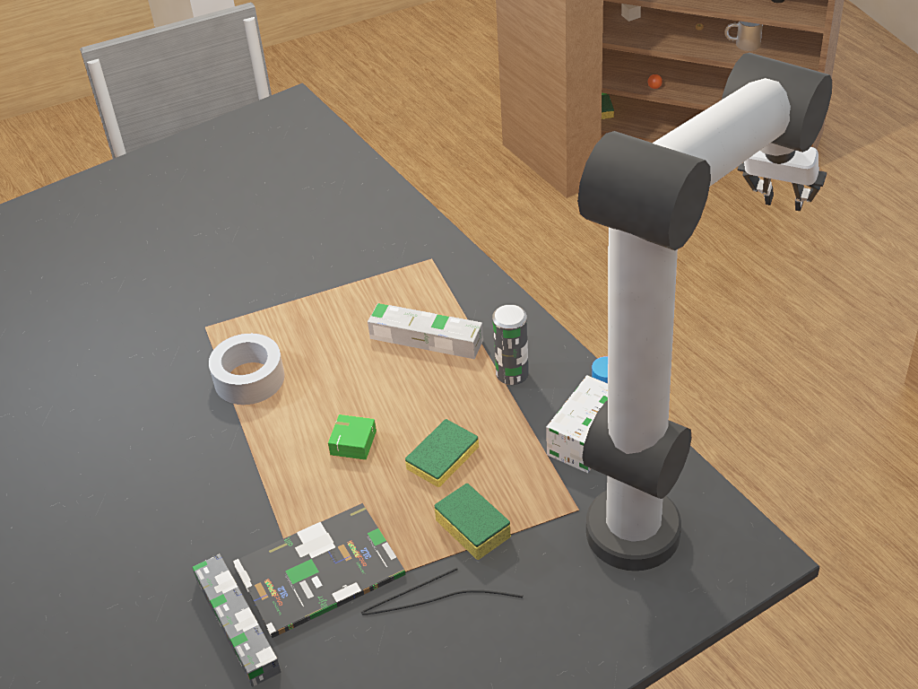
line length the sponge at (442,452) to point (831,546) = 1.34 metres.
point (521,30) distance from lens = 3.75 metres.
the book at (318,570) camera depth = 1.90 metres.
